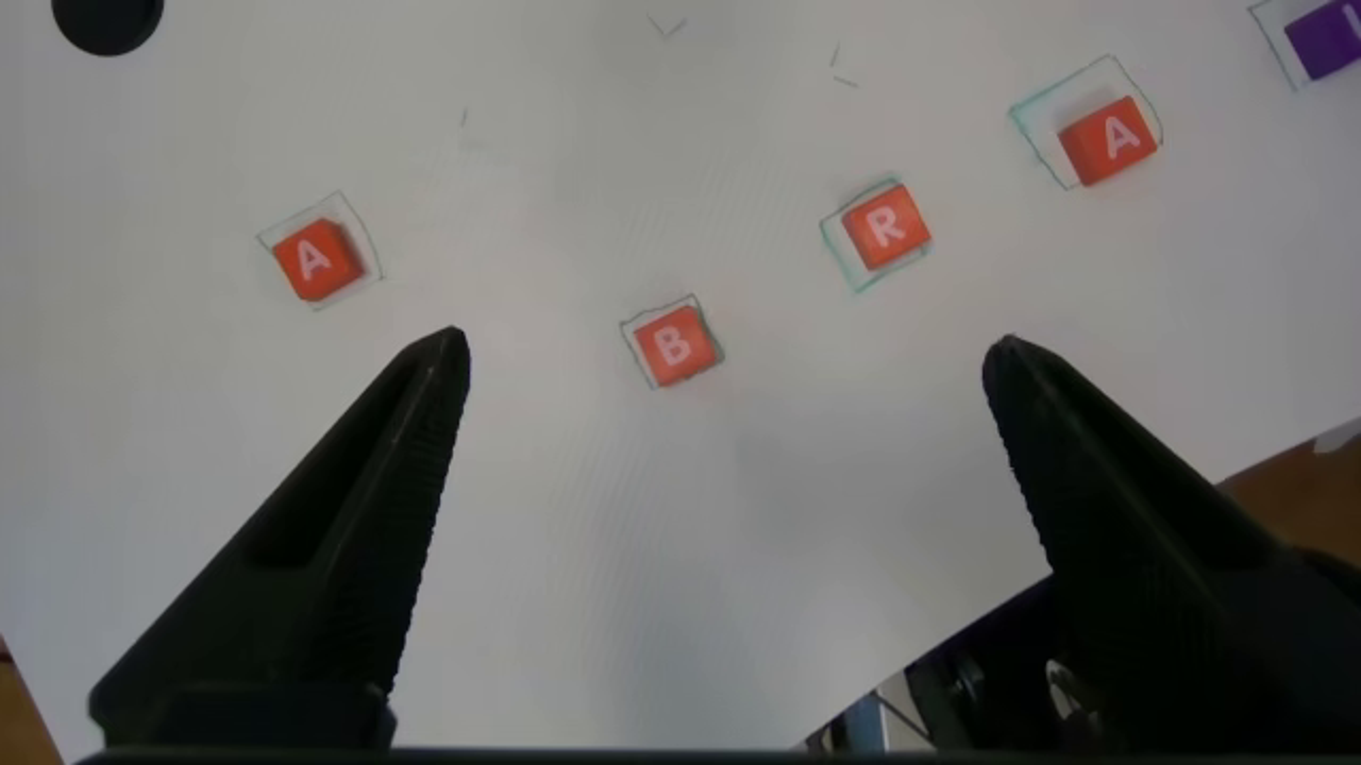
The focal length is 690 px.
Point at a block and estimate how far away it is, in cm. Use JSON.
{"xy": [1109, 141], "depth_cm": 31.4}
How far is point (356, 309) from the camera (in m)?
0.345
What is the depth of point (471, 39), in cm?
34.0
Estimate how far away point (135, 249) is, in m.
0.350
